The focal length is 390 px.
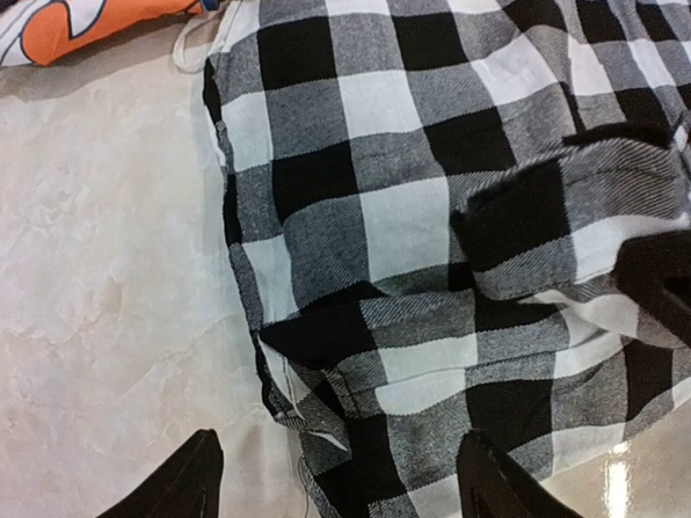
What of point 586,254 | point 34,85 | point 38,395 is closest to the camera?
point 586,254

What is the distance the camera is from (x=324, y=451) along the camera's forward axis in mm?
161

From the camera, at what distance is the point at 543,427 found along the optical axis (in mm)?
160

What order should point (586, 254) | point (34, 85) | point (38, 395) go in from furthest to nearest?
point (34, 85) > point (38, 395) > point (586, 254)

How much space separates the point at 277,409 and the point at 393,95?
0.17 m

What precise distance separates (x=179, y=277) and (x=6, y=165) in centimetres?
16.9

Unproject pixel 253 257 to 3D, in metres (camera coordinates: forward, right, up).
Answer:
(0.169, -0.040, 0.000)

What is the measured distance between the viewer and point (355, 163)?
0.18m

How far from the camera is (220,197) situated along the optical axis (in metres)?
0.19

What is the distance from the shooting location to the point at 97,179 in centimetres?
19.4

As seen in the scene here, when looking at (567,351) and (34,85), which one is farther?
(34,85)

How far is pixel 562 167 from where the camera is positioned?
0.09 meters

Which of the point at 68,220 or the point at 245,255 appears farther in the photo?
the point at 68,220

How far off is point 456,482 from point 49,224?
10.21 inches

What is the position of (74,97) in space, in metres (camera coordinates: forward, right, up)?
(0.204, -0.180, 0.106)

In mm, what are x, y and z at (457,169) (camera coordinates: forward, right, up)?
(168, 50, 40)

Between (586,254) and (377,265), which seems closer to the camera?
(586,254)

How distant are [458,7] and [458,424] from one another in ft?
0.78

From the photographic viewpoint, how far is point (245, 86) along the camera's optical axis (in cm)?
19.0

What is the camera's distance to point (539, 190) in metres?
0.09

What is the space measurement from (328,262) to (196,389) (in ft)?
0.30

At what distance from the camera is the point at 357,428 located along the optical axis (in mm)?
157

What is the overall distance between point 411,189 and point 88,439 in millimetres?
211
